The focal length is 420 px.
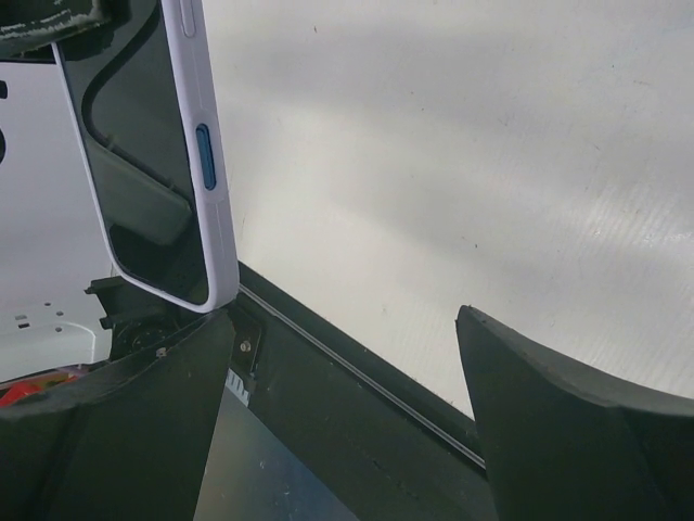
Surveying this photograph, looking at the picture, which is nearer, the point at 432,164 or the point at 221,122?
the point at 432,164

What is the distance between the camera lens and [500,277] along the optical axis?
1.053 ft

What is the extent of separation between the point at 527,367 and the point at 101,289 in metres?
0.458

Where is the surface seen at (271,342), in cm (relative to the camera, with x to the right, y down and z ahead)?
(-8.8, 8.7, 48.6)

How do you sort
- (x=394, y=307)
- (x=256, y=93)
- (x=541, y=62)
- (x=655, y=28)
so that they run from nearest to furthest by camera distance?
(x=655, y=28)
(x=541, y=62)
(x=394, y=307)
(x=256, y=93)

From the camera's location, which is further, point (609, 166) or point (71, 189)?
point (71, 189)

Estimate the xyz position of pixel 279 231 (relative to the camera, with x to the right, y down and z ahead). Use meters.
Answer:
(-0.077, -0.038, 0.470)

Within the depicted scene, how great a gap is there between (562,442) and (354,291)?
335mm

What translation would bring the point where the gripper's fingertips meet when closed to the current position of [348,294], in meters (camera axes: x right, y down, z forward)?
(0.002, 0.010, 0.264)

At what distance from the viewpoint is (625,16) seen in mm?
262

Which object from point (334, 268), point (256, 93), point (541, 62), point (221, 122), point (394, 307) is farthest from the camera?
point (221, 122)

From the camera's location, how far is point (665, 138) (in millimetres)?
253

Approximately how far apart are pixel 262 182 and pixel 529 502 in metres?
0.441

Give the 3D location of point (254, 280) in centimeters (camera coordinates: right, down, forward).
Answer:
(-11.2, 1.7, 50.3)

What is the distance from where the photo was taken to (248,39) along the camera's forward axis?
0.483 metres

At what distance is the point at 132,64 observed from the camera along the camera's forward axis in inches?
4.90

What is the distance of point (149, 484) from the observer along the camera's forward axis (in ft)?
0.285

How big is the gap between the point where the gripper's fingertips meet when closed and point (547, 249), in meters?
0.209

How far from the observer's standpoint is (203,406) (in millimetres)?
118

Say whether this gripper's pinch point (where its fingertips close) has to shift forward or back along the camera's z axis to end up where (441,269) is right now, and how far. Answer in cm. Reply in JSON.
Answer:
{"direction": "forward", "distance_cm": 20.2}

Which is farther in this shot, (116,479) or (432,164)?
(432,164)

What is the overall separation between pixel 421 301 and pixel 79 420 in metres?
0.317

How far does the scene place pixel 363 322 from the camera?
40.4 centimetres

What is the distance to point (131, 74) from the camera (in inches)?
4.97

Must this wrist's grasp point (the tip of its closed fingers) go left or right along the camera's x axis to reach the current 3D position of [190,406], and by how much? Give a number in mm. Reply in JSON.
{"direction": "left", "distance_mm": 39}

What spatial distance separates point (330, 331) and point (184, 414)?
1.080 ft

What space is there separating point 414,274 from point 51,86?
0.570 metres
